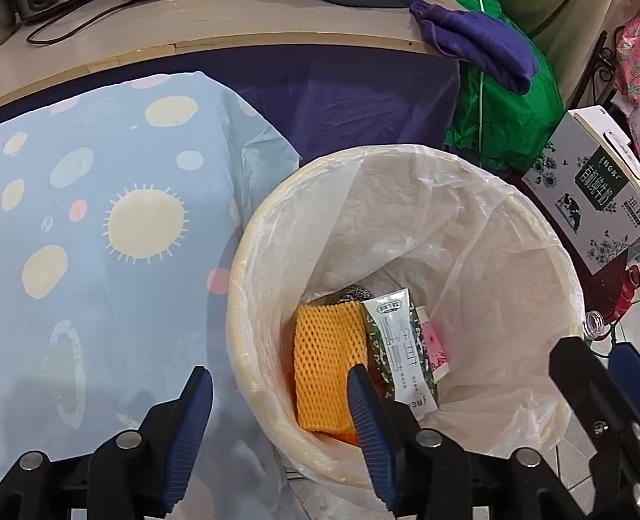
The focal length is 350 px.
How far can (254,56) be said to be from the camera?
1.445 feet

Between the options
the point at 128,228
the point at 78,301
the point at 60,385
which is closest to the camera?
the point at 60,385

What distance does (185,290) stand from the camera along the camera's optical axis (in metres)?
0.22

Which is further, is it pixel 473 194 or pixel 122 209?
pixel 473 194

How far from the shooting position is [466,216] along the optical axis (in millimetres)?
284

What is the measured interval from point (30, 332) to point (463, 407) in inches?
13.88

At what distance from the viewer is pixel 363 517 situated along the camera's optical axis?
0.72m

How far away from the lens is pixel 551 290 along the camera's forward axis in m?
0.23

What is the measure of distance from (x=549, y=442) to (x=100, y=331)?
0.29m

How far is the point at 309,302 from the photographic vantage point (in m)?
0.40

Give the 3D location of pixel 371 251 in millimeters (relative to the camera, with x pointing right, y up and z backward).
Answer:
(52, 9, -352)

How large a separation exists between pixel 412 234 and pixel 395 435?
0.879 feet

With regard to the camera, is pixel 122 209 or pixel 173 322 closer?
pixel 173 322

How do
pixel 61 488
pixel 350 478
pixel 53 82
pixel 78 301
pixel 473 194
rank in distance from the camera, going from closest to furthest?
pixel 61 488 → pixel 350 478 → pixel 78 301 → pixel 473 194 → pixel 53 82

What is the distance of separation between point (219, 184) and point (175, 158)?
49 mm

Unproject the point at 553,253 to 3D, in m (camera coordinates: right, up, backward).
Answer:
(0.183, 0.008, -0.228)

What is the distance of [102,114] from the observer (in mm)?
288

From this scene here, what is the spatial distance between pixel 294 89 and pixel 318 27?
0.16 metres

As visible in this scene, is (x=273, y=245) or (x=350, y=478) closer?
(x=350, y=478)

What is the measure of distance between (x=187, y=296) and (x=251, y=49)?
39.0 cm

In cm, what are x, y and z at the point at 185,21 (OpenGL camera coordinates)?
(-16.2, 31.6, -35.0)

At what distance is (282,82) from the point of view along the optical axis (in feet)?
1.61

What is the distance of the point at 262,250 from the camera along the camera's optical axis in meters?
0.22
